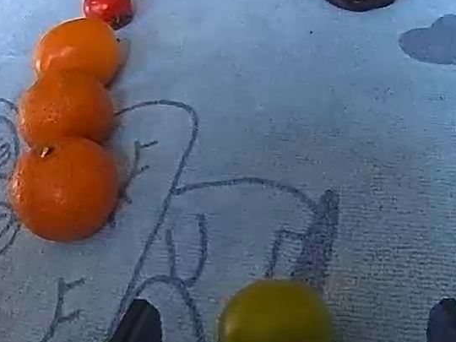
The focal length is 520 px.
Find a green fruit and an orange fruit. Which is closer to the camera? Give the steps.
Green fruit: at (274, 335), depth ≈ 12.0 cm
Orange fruit: at (63, 187), depth ≈ 16.1 cm
Compare the depths: 12.0 < 16.1
Answer: green fruit
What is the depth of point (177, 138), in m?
0.201
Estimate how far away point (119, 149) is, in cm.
20.4
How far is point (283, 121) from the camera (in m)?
0.197
